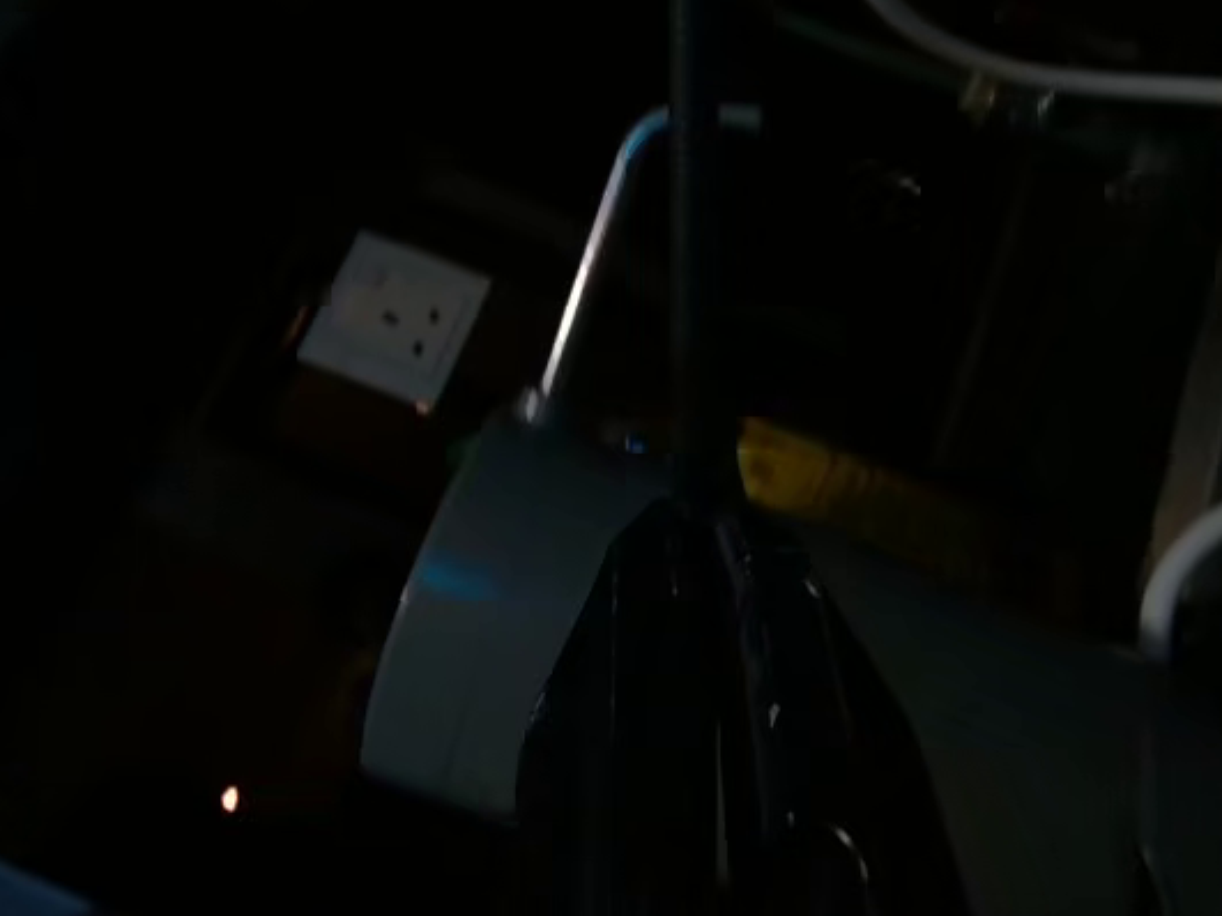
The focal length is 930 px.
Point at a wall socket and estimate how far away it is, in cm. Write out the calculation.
Position in the image: (392, 325)
Opposite edges: (366, 384), (422, 252)
Size in the image = √((422 − 366)² + (384 − 252)²) = 143 px
Physical size ≈ 8.2 cm
Distance = focal length × physical size / size in the image = 930 × 8.2 / 143 = 53.3 cm
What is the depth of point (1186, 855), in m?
0.250
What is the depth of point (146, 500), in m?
0.474
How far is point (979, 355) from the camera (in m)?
0.517
